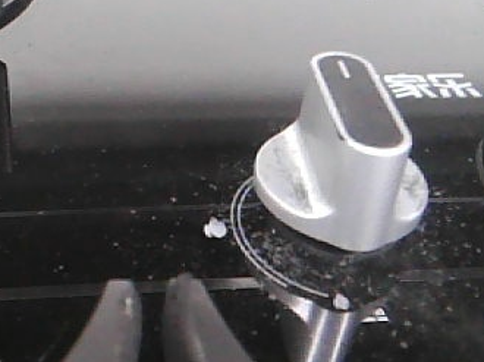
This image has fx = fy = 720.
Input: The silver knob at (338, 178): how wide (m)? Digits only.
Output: 0.038
